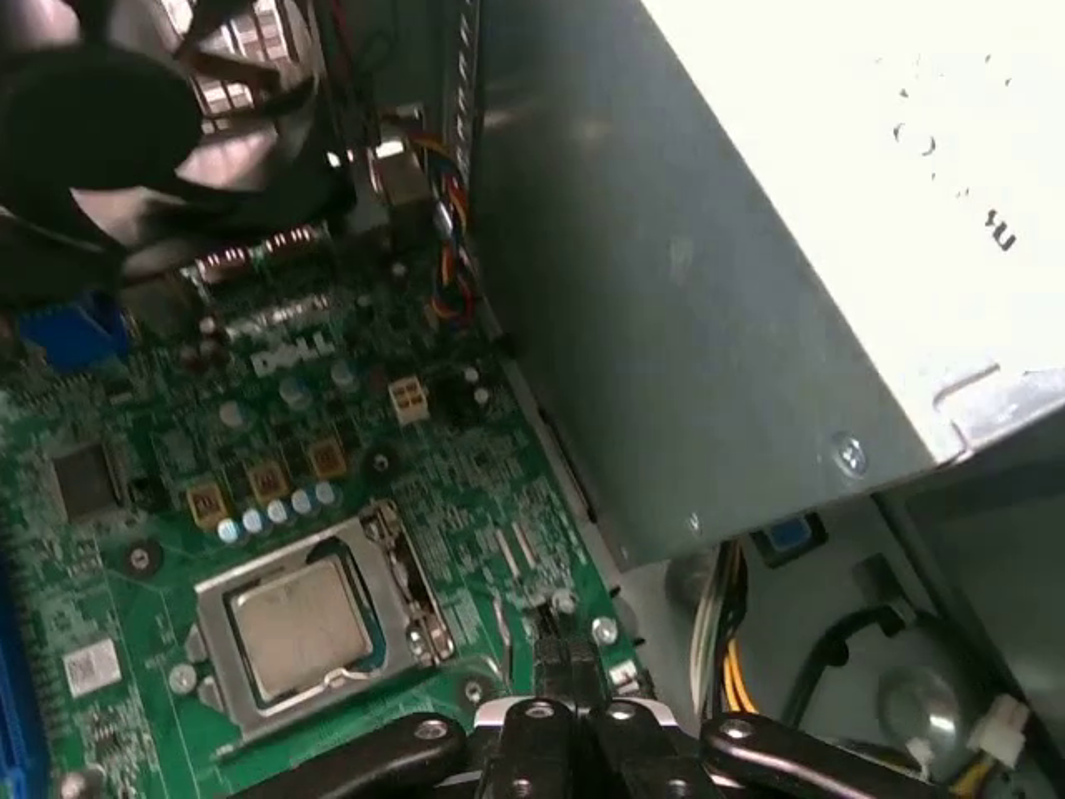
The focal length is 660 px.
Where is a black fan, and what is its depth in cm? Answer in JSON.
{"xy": [117, 182], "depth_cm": 13.9}
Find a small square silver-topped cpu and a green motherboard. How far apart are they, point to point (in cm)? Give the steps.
Small square silver-topped cpu: pixel (302, 625), depth ≈ 18.7 cm
Green motherboard: pixel (317, 398), depth ≈ 21.4 cm
Difference across the image ≈ 6.5 cm
Depth difference = 21.4 − 18.7 = 2.7 cm
Distance = √(difference across the image² + depth difference²) = √(6.5² + 2.7²) = 7.0 cm
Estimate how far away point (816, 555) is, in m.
0.23
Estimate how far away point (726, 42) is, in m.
0.10
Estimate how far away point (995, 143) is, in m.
0.10
